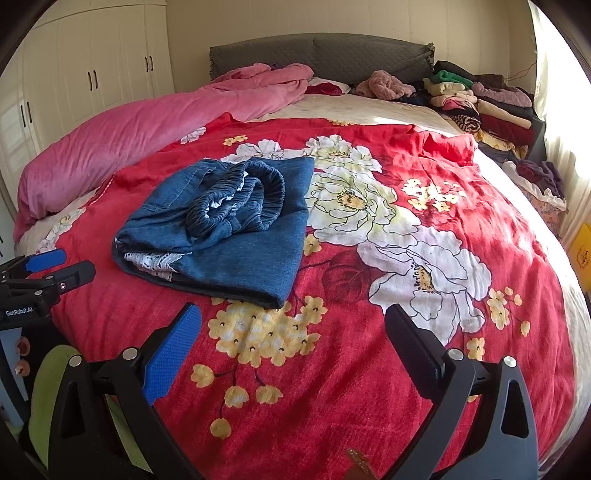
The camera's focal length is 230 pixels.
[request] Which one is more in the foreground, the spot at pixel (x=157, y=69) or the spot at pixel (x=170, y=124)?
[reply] the spot at pixel (x=170, y=124)
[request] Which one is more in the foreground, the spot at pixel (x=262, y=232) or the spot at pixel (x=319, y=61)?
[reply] the spot at pixel (x=262, y=232)
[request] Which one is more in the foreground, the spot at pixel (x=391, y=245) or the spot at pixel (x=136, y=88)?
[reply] the spot at pixel (x=391, y=245)
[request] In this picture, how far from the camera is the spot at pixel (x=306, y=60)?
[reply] 5.0 ft
